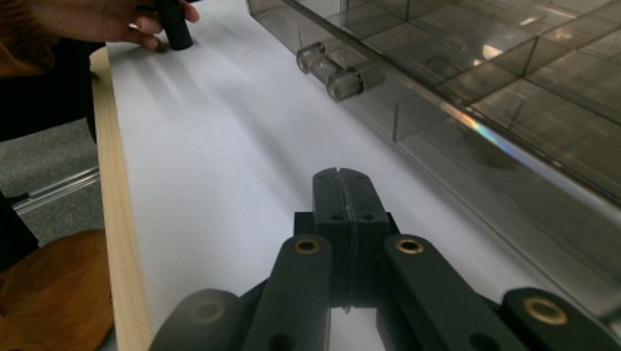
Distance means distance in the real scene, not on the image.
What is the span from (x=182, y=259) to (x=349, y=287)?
0.395ft

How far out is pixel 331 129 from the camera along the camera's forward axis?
22.9cm

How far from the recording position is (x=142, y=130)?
24.9cm

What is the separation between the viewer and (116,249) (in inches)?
7.69

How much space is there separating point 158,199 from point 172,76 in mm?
155

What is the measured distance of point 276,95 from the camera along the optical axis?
0.870 feet

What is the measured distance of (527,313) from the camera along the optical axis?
52 millimetres

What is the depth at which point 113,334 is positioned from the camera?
255 mm

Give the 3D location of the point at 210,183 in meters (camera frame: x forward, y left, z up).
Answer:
(0.205, 0.064, -0.005)

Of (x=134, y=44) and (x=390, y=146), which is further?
(x=134, y=44)

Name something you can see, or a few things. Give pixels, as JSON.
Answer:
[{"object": "latch", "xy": [333, 69]}]

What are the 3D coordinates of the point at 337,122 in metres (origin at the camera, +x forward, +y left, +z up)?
(0.235, -0.020, 0.039)

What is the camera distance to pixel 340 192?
0.308 ft

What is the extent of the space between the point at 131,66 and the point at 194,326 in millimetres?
350

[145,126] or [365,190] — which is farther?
[145,126]

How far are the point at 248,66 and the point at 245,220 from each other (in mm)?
177

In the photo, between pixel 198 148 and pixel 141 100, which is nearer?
pixel 198 148

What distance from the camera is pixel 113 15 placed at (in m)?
0.315
